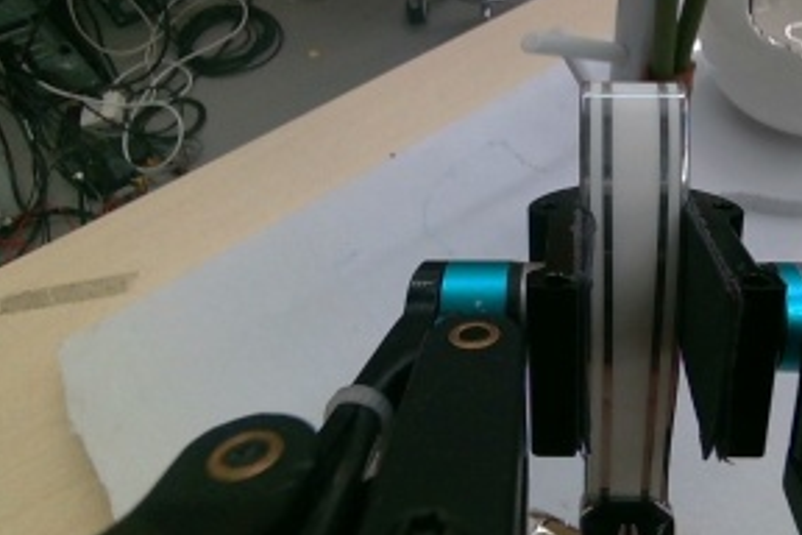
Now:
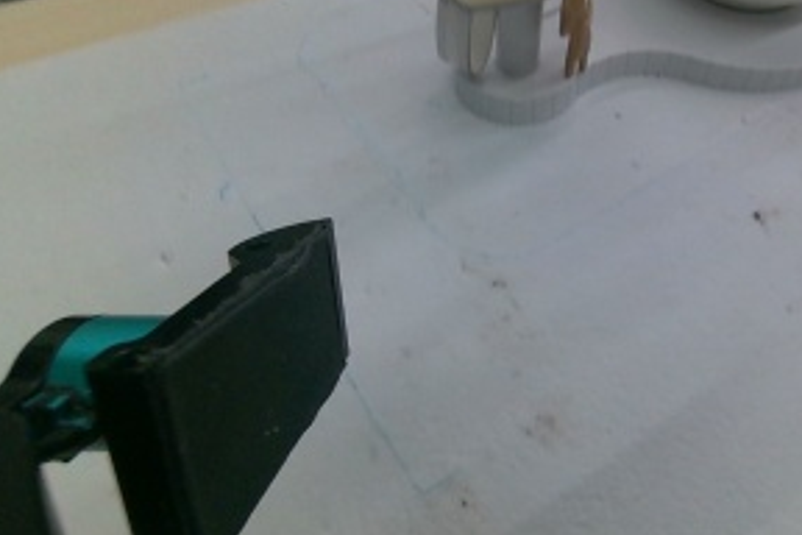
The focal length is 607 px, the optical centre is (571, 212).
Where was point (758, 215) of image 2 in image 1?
out of view
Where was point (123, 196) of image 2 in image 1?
[316, 379]
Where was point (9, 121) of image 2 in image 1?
[212, 314]
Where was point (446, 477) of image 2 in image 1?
out of view
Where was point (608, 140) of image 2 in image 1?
hidden
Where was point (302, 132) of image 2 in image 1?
hidden
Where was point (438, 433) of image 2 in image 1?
out of view
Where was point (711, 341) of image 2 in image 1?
out of view
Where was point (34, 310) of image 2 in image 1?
hidden
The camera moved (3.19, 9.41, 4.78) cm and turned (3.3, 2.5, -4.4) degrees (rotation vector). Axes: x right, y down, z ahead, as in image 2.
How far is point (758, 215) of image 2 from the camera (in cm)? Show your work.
Match in image 1: out of view, so can't triangulate
Depth ≈ 26.1 cm
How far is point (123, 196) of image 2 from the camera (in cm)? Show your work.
Match in image 1: (316, 379)
Lens distortion: small
With the camera's turn undone = (316, 379) rotated by (-3.3, -2.5, 4.4) degrees = (266, 399)
Parallax in y = 399 − 196 = 203 px
Pixels from centre = 399 − 212 = 187 px
Depth = (focal length × move down − pixels from centre × move ahead) ÷ parallax = (607 × 9.41 − 187 × 4.78) ÷ 203 = (5711.87 − 893.86) ÷ 203 = 4818.01 ÷ 203 = 23.7 cm
